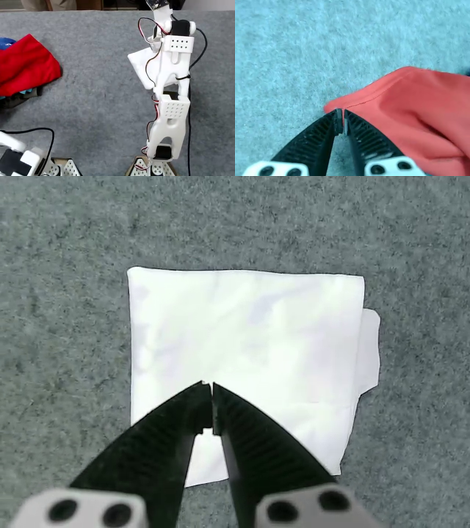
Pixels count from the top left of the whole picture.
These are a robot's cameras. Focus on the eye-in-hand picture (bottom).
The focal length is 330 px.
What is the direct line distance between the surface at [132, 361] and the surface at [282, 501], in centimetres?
18.0 cm
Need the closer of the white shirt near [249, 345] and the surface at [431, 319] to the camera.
I'd say the white shirt near [249, 345].
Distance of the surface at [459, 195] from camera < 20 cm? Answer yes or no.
no
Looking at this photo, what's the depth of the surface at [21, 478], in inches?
The depth is 9.1 in.
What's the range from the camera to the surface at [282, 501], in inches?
Looks like 3.0 in.
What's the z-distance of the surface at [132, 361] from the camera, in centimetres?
It's roughly 23.5 cm from the lens.
